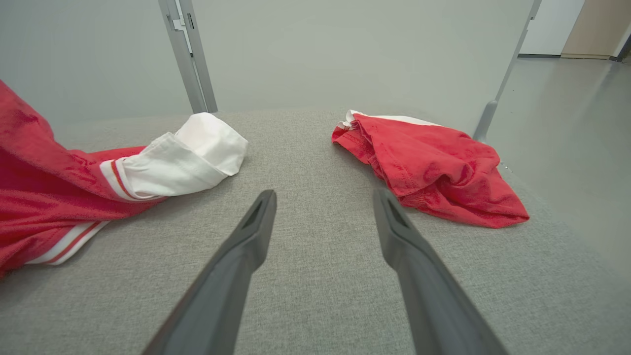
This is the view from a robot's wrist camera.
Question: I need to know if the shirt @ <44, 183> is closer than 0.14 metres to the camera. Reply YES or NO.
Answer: NO

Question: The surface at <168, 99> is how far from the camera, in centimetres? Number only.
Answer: 70.8

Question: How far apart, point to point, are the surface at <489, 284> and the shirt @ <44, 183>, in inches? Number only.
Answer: 14.1

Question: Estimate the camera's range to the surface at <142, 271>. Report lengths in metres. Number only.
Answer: 0.184

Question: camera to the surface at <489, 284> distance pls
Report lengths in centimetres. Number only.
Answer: 18.4

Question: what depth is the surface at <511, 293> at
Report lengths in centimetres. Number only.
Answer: 17.9

